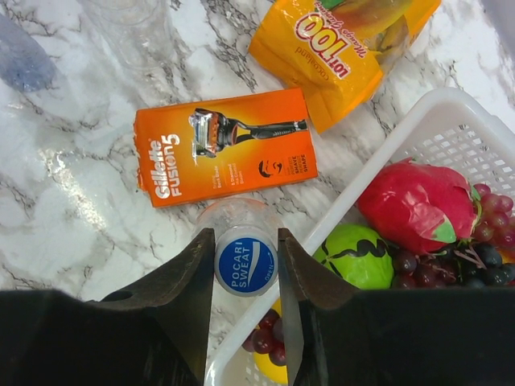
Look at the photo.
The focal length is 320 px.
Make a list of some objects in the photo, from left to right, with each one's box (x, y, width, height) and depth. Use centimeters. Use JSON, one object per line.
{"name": "clear drinking glass", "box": [80, 0, 92, 69], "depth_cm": 33.7}
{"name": "orange snack pouch", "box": [134, 88, 184, 119], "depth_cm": 32.4}
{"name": "white plastic basket", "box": [205, 88, 310, 298], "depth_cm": 30.7}
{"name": "dark grape bunch", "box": [242, 310, 44, 57], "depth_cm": 26.3}
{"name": "orange snack pouch", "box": [249, 0, 191, 132], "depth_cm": 30.1}
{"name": "yellow fruit", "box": [253, 352, 35, 32], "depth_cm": 28.4}
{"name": "green round fruit", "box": [314, 224, 79, 66], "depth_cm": 28.2}
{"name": "red dragon fruit", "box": [357, 158, 122, 96], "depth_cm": 28.3}
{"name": "dark grape bunch", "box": [391, 242, 124, 47], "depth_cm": 29.9}
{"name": "red grape bunch", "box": [392, 249, 64, 40], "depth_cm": 28.6}
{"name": "red grape bunch", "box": [472, 183, 43, 65], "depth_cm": 31.5}

